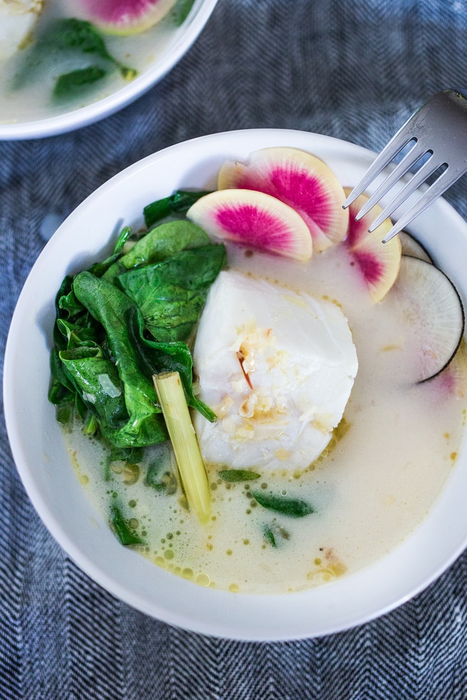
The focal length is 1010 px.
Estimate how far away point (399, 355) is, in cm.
39.3
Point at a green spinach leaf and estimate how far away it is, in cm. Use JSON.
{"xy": [173, 289], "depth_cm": 38.2}
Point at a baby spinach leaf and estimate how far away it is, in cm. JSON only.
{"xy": [124, 359], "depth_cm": 37.1}
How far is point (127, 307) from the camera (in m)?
0.380
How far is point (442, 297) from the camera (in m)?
0.384
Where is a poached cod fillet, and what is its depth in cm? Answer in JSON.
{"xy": [270, 373], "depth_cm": 37.5}
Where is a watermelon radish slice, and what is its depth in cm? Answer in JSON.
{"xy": [294, 188], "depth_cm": 38.3}
